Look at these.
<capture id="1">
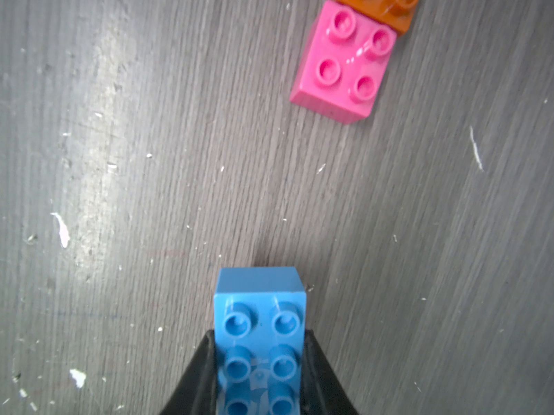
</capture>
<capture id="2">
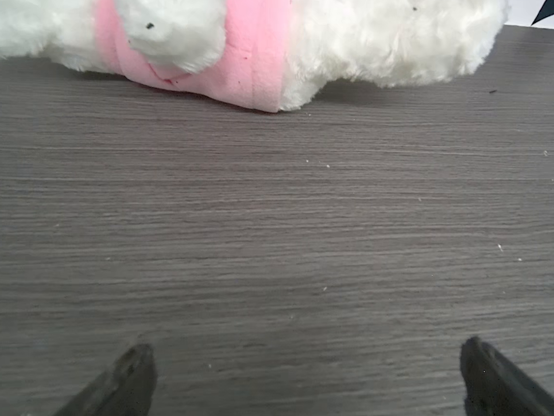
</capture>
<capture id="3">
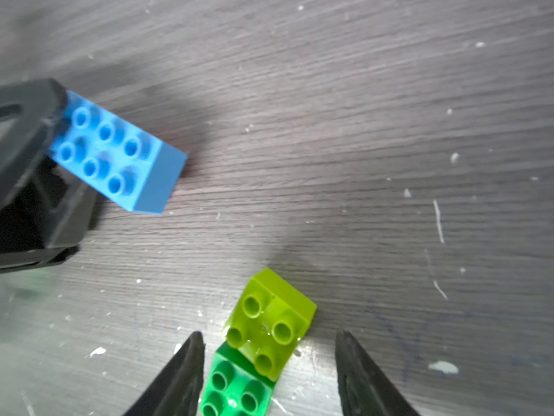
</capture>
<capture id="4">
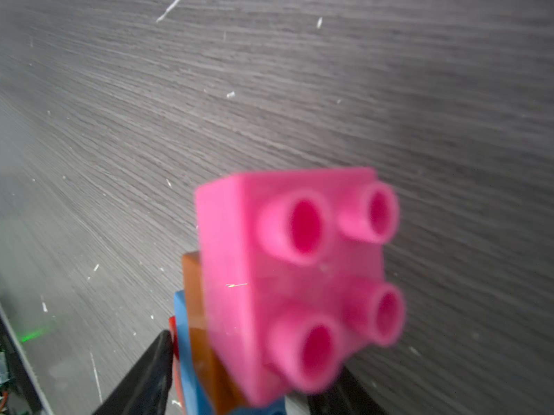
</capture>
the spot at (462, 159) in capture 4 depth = 7.5 centimeters
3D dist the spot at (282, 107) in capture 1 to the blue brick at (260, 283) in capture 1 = 7.6 centimeters
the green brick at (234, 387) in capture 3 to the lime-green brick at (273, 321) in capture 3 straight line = 3.6 centimeters
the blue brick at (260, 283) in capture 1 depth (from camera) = 7.9 centimeters
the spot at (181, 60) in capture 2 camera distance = 15.8 centimeters
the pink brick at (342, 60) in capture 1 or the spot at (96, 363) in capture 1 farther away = The spot at (96, 363) in capture 1
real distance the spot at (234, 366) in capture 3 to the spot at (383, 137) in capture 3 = 11.6 centimeters
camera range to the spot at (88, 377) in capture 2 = 15.0 centimeters
